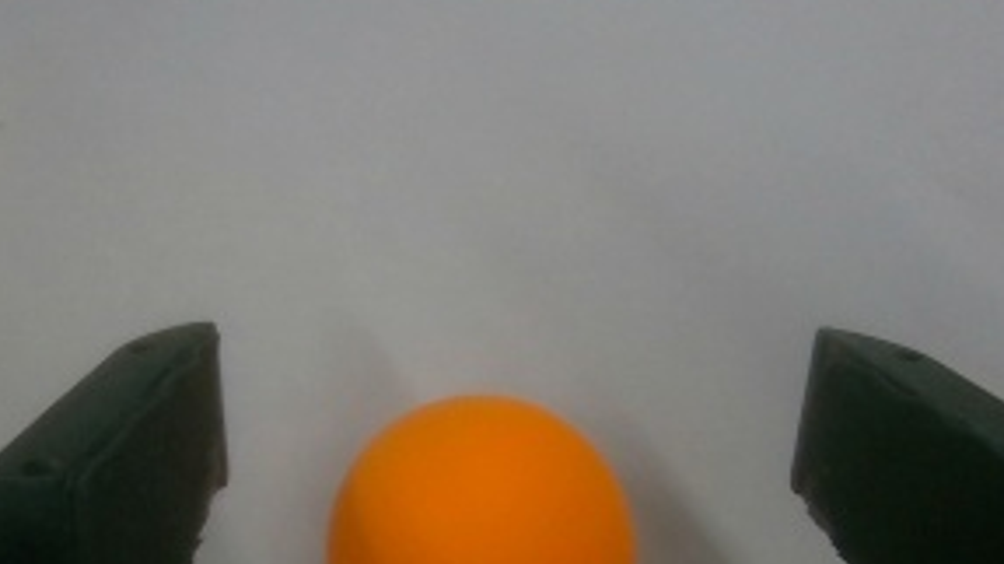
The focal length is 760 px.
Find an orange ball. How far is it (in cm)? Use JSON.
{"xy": [481, 530], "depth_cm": 8.7}
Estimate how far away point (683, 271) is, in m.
0.150
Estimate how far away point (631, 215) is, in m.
0.157
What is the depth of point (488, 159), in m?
0.164
